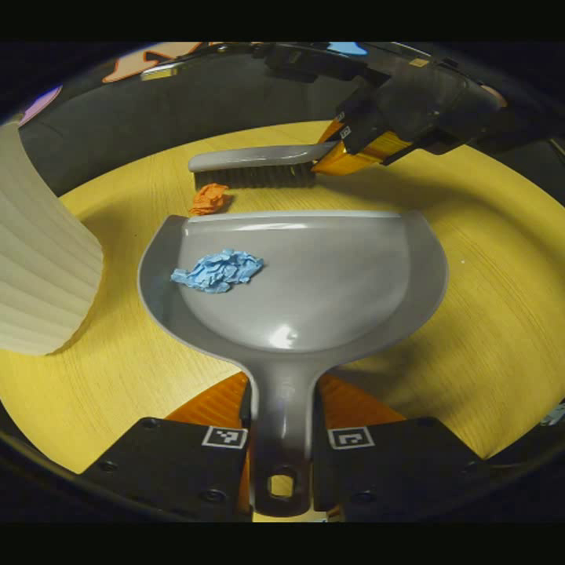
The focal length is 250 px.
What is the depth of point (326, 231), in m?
0.21
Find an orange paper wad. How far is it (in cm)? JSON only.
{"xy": [209, 198], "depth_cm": 22.9}
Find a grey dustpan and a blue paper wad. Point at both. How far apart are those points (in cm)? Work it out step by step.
Grey dustpan: at (304, 290), depth ≈ 18.3 cm
Blue paper wad: at (216, 271), depth ≈ 18.3 cm
Gap across the image ≈ 6.9 cm
Depth gap = 18.3 - 18.3 = 0.0 cm
Straight-line distance = √(gap across the image² + depth gap²) = √(6.9² + 0.0²) = 6.9 cm
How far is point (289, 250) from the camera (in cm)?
20.1
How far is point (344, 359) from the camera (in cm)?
13.0
